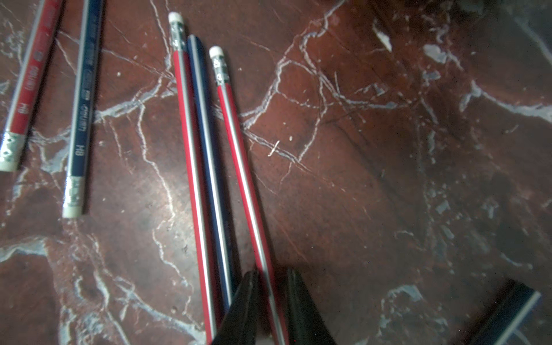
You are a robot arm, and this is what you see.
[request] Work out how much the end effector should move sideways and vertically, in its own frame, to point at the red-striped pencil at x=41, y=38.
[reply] To line the gripper up with the red-striped pencil at x=41, y=38 in its own frame, it should move 12.5cm left and 10.0cm up.
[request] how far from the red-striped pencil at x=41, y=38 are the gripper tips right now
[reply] The fingertips are 17.1cm from the red-striped pencil at x=41, y=38.
